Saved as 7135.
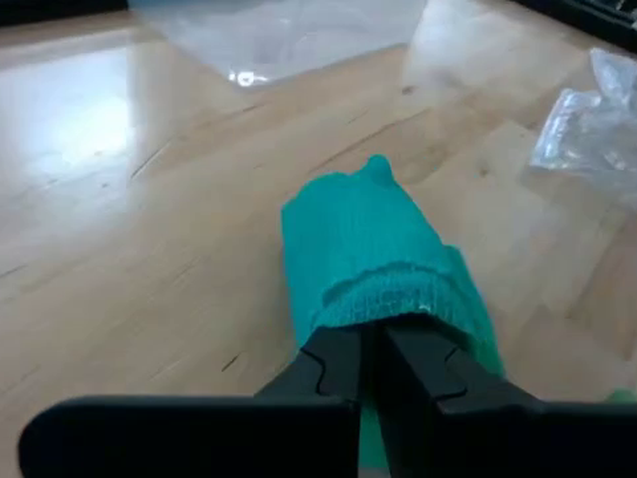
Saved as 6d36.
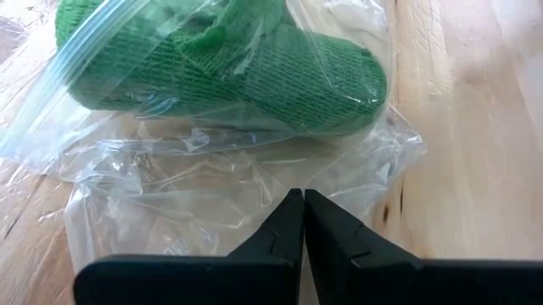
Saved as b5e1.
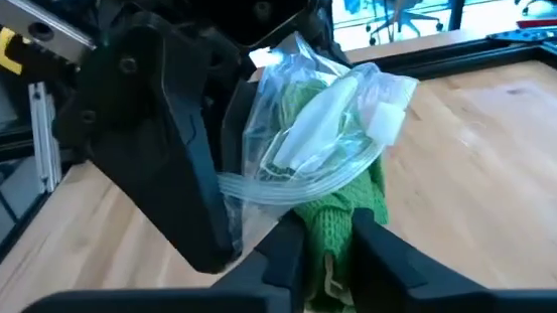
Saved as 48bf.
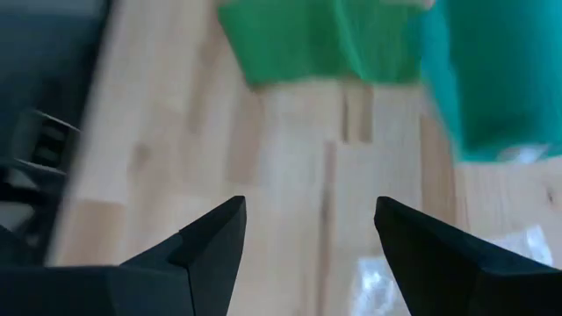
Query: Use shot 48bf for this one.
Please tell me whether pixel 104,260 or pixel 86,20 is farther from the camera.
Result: Pixel 86,20
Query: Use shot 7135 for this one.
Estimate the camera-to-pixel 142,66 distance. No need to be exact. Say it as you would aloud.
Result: Twenty-nine centimetres
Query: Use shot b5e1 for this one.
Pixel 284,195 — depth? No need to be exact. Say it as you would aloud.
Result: Ten centimetres
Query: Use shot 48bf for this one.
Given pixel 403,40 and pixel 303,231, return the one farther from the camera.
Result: Pixel 403,40
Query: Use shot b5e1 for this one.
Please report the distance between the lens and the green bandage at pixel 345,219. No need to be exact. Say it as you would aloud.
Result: Nine centimetres
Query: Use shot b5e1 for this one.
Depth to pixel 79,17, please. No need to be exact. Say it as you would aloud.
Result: Eleven centimetres
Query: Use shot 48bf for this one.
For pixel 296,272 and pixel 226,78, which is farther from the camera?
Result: Pixel 226,78
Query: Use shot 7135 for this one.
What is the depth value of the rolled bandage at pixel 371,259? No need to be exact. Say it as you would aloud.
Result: Ten centimetres
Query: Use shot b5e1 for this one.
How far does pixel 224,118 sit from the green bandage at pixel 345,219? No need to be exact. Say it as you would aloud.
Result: Seven centimetres
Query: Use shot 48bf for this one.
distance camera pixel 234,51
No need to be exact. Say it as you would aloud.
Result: Twenty-nine centimetres
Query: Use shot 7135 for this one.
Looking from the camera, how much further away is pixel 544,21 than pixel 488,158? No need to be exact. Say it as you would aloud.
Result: Twenty-six centimetres
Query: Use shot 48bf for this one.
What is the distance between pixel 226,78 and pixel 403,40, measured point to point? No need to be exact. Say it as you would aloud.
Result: Eighteen centimetres
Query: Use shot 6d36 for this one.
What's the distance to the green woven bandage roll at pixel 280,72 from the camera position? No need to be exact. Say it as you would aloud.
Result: Ten centimetres
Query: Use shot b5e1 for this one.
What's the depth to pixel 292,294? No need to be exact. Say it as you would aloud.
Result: Six centimetres
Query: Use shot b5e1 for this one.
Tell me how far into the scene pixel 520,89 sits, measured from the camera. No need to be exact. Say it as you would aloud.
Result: Forty-four centimetres
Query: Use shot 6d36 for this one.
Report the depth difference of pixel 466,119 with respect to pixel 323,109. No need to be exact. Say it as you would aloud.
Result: Four centimetres
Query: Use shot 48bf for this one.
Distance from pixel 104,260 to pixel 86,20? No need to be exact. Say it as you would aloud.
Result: Twenty-five centimetres
